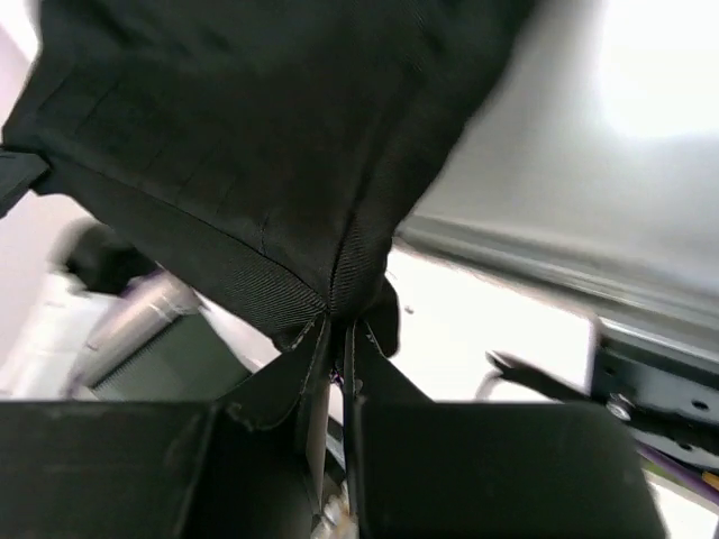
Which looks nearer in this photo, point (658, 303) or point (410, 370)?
point (658, 303)

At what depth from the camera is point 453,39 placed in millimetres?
166

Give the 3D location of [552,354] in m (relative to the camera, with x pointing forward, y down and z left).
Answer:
(0.274, 0.048, -0.120)

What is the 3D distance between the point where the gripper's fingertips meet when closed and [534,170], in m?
0.114

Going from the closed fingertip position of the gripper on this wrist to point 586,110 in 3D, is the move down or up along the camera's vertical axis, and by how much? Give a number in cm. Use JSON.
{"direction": "up", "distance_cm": 7.9}

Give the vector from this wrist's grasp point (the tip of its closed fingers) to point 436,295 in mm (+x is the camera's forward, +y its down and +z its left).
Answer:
(165, -3, -61)

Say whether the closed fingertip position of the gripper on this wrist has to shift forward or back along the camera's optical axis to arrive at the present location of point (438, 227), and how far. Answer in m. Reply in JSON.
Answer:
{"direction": "forward", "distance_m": 0.113}

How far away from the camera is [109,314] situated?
1.708 feet

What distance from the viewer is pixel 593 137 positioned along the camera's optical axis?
0.547 ft

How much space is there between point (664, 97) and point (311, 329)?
0.137m

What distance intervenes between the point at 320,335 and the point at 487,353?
0.231 meters

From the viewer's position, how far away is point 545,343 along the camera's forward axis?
0.890ft

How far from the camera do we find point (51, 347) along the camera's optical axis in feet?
1.674

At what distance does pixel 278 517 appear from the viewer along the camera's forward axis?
0.065 m

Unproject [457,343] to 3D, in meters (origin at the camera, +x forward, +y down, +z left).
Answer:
(0.338, 0.051, -0.075)

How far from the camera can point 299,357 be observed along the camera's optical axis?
0.329 ft

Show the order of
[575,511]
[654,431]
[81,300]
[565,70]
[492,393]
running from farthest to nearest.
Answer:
[81,300], [492,393], [654,431], [565,70], [575,511]

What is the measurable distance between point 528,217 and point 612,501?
20.0 centimetres

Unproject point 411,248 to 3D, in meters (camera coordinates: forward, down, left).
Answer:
(0.294, -0.019, -0.035)

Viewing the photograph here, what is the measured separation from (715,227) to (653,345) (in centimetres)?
8.2

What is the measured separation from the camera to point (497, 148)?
0.198 meters

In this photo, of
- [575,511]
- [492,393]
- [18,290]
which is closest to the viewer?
[575,511]

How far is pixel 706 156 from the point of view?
14.7 centimetres

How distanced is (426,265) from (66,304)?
0.447m

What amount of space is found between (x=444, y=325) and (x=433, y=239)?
3.48 inches

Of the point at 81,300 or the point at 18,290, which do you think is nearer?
the point at 81,300

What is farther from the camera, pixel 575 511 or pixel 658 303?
pixel 658 303
